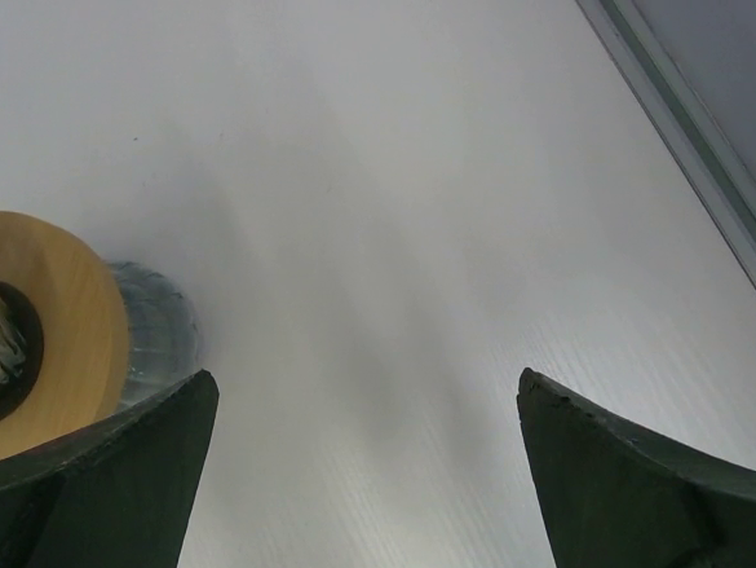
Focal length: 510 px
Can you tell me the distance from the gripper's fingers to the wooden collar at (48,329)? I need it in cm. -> 13.9cm
